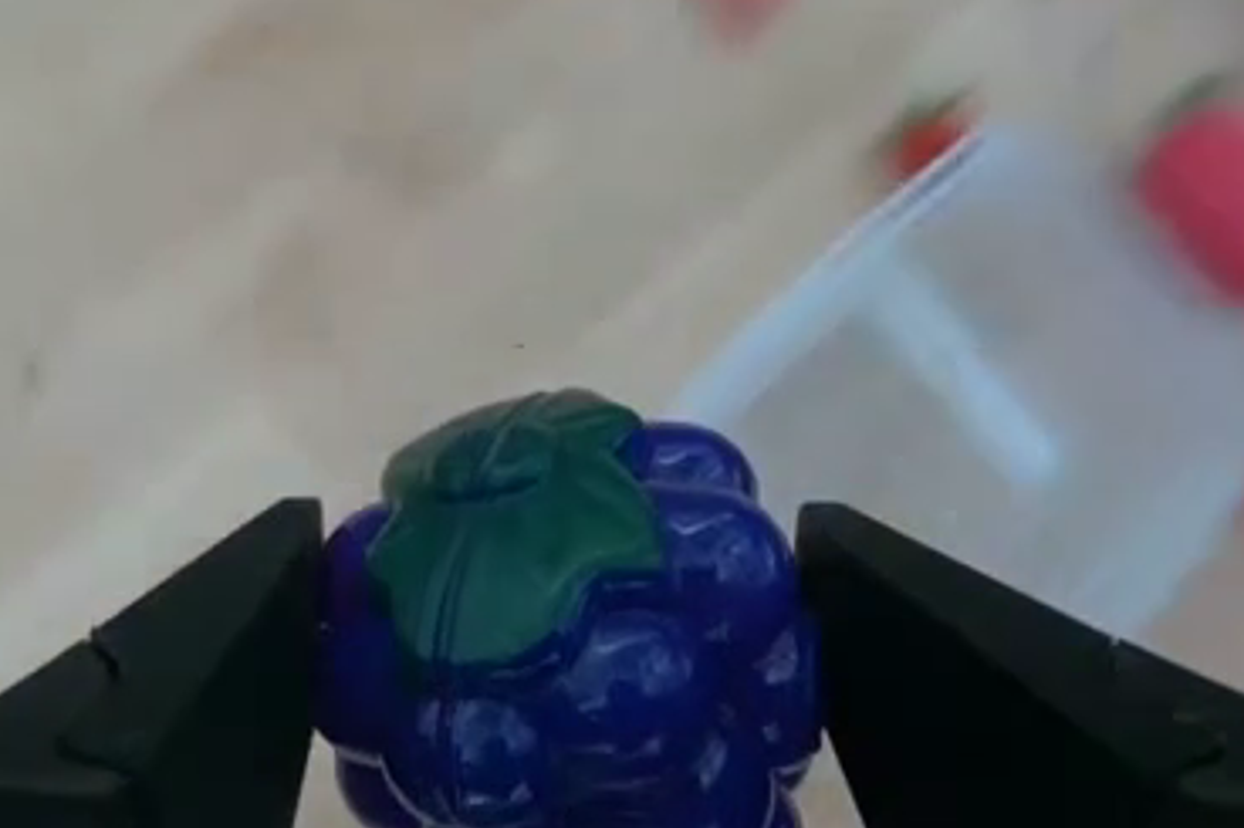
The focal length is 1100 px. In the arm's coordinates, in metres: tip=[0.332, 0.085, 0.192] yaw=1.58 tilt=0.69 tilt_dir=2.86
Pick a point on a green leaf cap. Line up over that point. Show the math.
Green leaf cap: pixel (522, 532)
Spot straight below the gripper: (579, 564)
Error right in the image ≈ -0.010 m
Error up in the image ≈ 0.000 m
Image right, in the arm's axes = (cos(yaw), sin(yaw)) = (cos(1.58), sin(1.58)) = (-0.009, 1.000)
Image up, in the arm's axes = (-sin(yaw), cos(yaw)) = (-1.000, -0.009)
Move = error right * image right + error up * image up = -0.010 * (-0.009, 1.000) + 0.000 * (-1.000, -0.009) = (0.000, -0.010) m
Goal = tip + move = (0.332, 0.085) + (0.000, -0.010) = (0.332, 0.075) m
Distance to move = sqrt(0.000^2 + (-0.010)^2) = 0.010 m
Lined up before moving (within 0.02 m)? 0.010 < 0.02, so yes
